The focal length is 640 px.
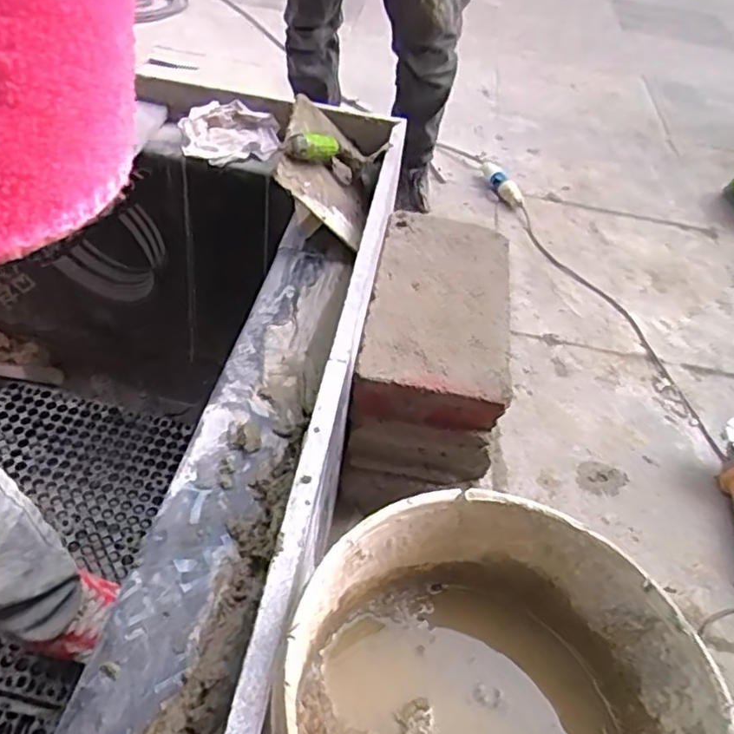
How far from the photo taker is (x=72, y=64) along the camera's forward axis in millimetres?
97

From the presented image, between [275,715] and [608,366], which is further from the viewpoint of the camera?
[608,366]

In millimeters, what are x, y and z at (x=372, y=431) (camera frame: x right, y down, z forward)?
(7, 86, 844)

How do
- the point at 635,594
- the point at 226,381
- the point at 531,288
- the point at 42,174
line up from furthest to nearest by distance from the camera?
the point at 531,288 > the point at 226,381 > the point at 635,594 > the point at 42,174

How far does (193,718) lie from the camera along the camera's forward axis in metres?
0.445

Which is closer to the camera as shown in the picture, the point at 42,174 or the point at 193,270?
the point at 42,174

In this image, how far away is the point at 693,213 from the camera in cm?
188.2

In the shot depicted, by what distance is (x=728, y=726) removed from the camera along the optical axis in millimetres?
419

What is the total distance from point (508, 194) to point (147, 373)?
102.6cm

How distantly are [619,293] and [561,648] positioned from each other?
1232 mm

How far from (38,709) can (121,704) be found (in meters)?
0.528

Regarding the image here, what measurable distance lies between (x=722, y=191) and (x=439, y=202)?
110.1 cm

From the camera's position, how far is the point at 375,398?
0.796 m

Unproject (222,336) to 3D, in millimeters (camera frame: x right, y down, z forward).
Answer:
(-275, -58, 1215)

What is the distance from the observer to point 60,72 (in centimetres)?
9.6

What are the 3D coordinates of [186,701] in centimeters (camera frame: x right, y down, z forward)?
(-12.9, 23.9, 45.3)

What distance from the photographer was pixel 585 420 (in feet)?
3.978

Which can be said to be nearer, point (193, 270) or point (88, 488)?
point (88, 488)

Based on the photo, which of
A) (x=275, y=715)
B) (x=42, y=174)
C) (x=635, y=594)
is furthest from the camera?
(x=635, y=594)

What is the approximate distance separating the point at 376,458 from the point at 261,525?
34.1 cm

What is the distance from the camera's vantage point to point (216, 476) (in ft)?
1.970

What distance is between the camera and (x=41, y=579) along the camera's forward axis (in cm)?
76.7

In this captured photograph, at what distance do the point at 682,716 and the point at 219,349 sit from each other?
3.132 feet
